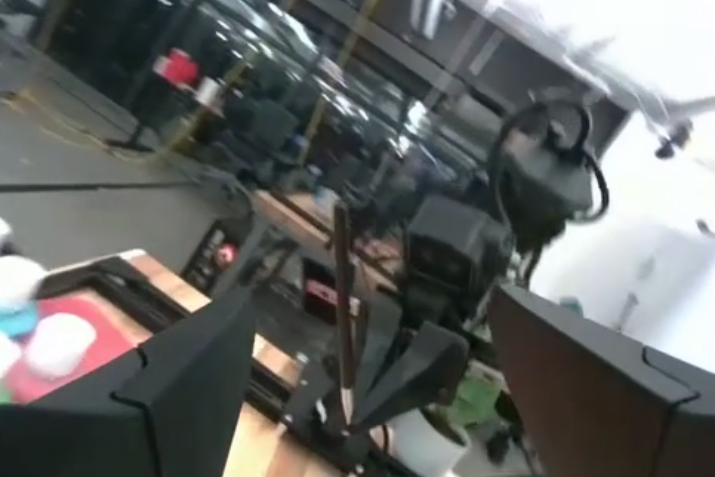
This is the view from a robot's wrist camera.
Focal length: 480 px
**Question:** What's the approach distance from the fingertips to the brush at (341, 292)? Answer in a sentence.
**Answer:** The brush at (341, 292) lies ahead of the gripper tips, along the gripper axis, by 17.7 centimetres.

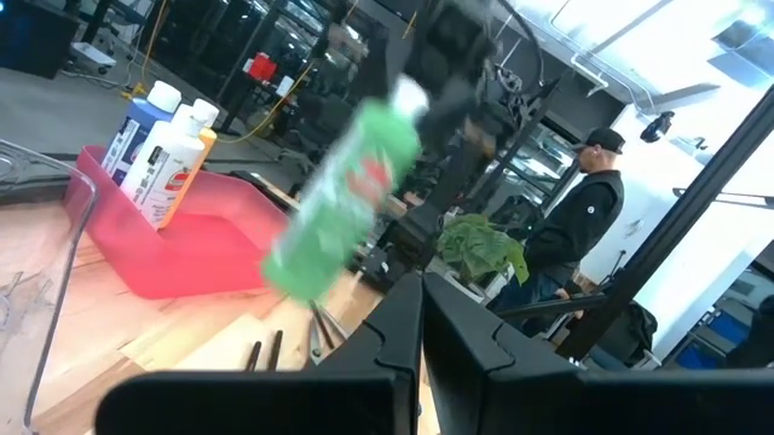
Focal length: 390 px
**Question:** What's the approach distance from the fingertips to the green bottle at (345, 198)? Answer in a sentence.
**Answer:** The green bottle at (345, 198) lies ahead of the gripper tips, along the gripper axis, by 14.8 centimetres.

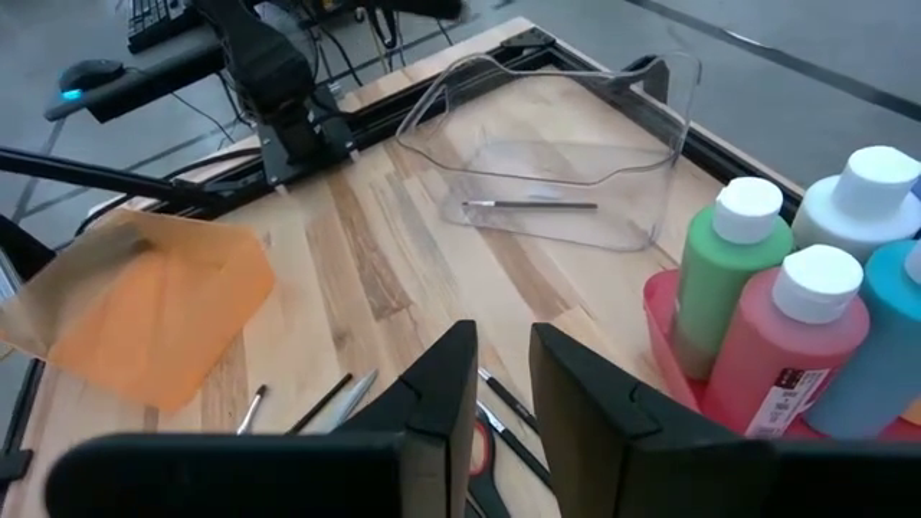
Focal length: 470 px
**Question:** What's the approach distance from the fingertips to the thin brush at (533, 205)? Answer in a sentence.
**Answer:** The thin brush at (533, 205) lies ahead of the gripper tips, along the gripper axis, by 38.6 centimetres.

